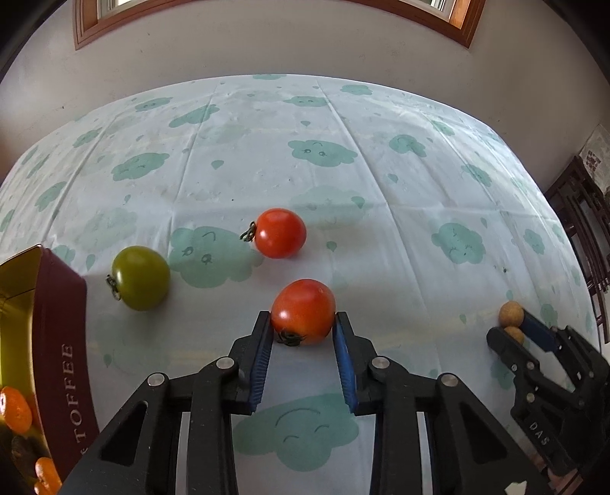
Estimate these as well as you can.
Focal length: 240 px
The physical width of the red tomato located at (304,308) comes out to 0.031 meters.
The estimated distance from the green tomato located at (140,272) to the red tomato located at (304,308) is 0.087 meters.
